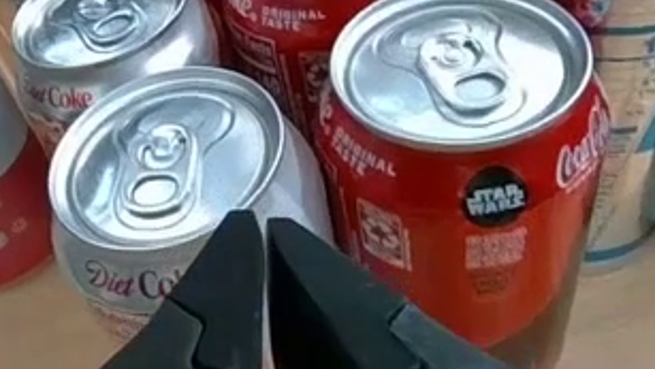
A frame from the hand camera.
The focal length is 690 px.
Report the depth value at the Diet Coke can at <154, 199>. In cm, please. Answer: 14 centimeters
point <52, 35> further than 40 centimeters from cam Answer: no
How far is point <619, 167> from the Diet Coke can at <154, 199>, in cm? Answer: 14 centimeters
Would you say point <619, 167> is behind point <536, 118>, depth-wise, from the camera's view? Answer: yes
